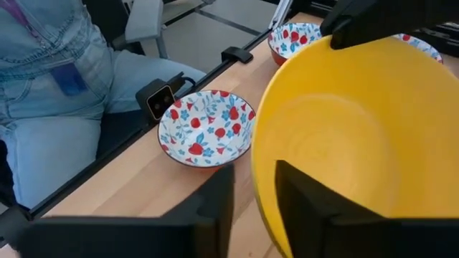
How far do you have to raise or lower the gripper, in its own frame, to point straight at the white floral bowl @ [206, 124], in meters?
You'd move 0.052 m down.
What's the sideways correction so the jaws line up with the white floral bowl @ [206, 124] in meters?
That's 0.045 m to the left.
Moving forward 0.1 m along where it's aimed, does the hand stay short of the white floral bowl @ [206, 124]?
Yes.
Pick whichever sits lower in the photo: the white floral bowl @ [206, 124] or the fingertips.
The fingertips are lower in the photo.
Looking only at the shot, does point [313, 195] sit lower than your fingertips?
Yes.
